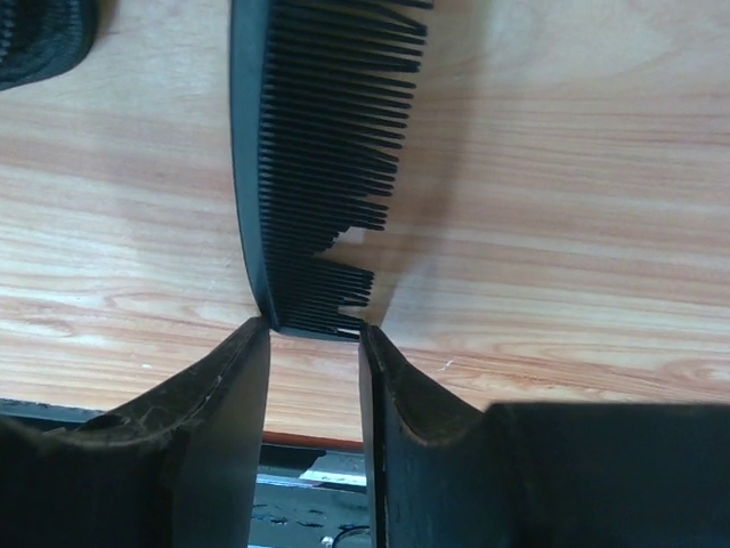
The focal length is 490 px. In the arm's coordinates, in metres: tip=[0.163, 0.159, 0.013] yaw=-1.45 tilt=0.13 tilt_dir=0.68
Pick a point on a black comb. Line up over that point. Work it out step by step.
Black comb: pixel (322, 51)
Going straight down, the gripper lands at: (314, 323)
Gap right in the picture ≈ 0.006 m
Gap up in the picture ≈ 0.082 m
Picture right, in the arm's axes = (cos(yaw), sin(yaw)) = (cos(-1.45), sin(-1.45)) = (0.121, -0.993)
Picture up, in the arm's axes = (-sin(yaw), cos(yaw)) = (0.993, 0.121)
Move = gap right × picture right + gap up × picture up = 0.006 × (0.121, -0.993) + 0.082 × (0.993, 0.121) = (0.082, 0.004) m
Target = tip + move = (0.163, 0.159) + (0.082, 0.004) = (0.245, 0.163) m
Distance to move = √(0.082² + 0.004²) = 0.082 m
Lined up before the move (within 0.02 m)? 0.082 ≥ 0.02, so no
